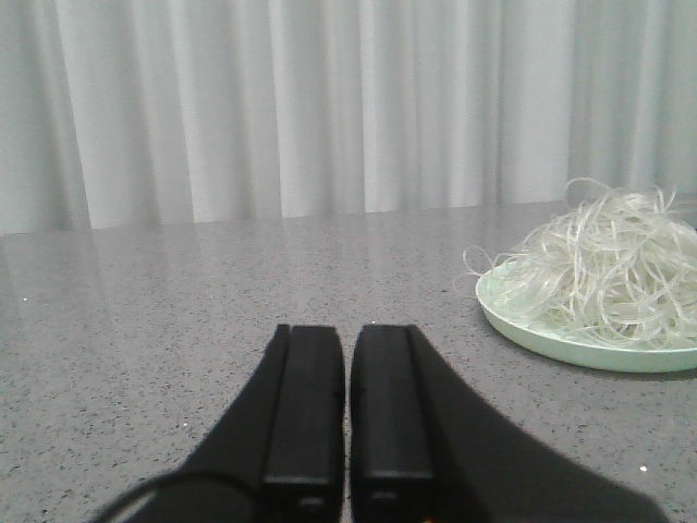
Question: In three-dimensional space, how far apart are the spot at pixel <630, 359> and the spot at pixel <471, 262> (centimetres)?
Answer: 24.6

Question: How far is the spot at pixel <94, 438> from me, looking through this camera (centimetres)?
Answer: 29.9

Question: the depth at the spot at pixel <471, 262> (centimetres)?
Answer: 55.5

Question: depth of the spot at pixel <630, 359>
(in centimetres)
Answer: 31.6

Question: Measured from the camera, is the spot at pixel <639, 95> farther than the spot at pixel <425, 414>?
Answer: yes

